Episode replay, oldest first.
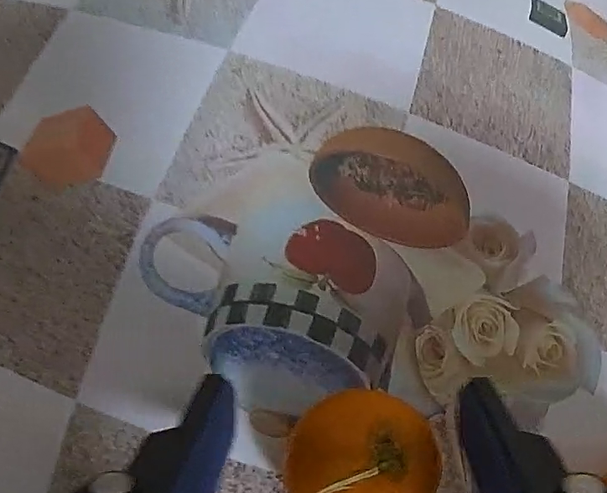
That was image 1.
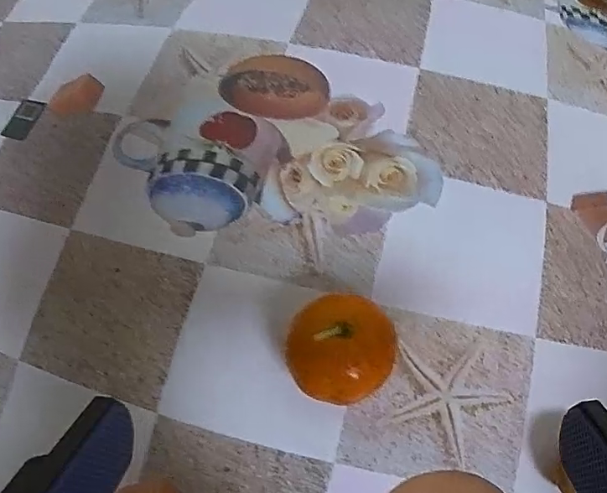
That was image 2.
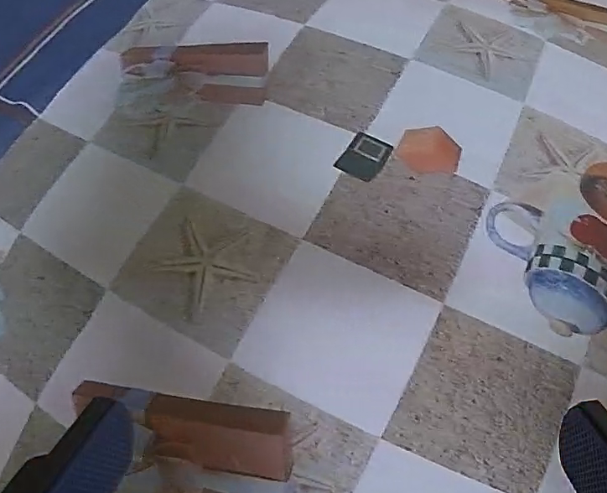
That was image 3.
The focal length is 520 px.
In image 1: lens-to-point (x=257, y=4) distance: 0.18 m
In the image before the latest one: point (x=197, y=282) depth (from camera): 0.20 m
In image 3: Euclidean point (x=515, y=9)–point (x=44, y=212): 0.30 m
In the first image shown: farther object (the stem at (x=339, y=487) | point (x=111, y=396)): point (x=111, y=396)
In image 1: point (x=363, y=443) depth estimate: 0.10 m
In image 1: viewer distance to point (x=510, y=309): 0.15 m
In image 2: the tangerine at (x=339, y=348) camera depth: 0.16 m
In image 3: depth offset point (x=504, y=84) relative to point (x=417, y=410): 0.07 m
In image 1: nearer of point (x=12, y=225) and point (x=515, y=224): point (x=12, y=225)
